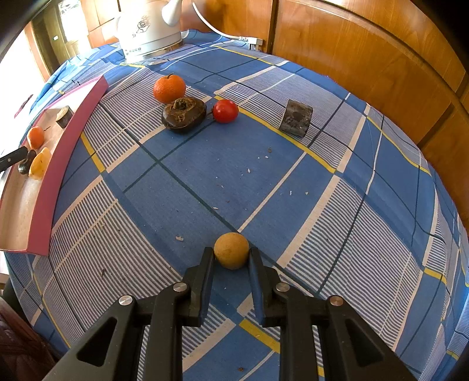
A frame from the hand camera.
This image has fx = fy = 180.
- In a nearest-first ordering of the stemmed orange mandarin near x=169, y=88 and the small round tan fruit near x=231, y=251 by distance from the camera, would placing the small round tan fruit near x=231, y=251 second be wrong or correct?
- wrong
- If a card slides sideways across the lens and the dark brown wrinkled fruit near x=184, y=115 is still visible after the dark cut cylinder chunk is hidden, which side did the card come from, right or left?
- right
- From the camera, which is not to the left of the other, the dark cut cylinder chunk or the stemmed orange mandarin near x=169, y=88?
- the dark cut cylinder chunk
